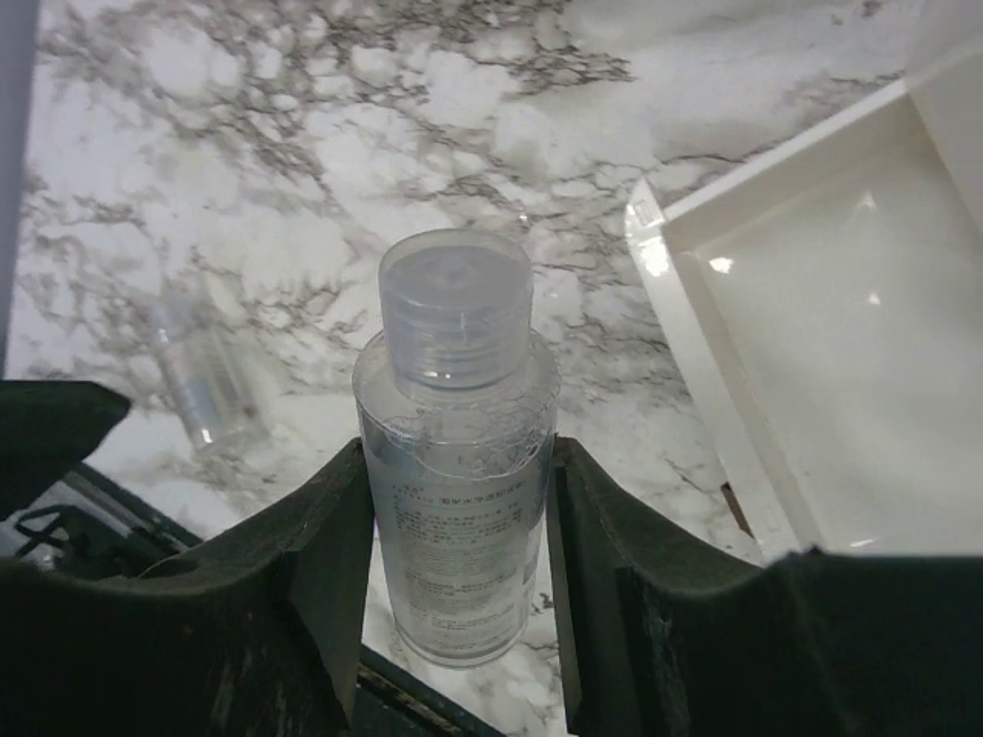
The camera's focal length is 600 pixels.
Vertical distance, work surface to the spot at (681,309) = 0.08 meters
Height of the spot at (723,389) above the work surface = 0.08 meters
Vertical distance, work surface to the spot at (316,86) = 0.00 meters
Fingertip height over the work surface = 0.18 meters
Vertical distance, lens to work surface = 0.31 meters
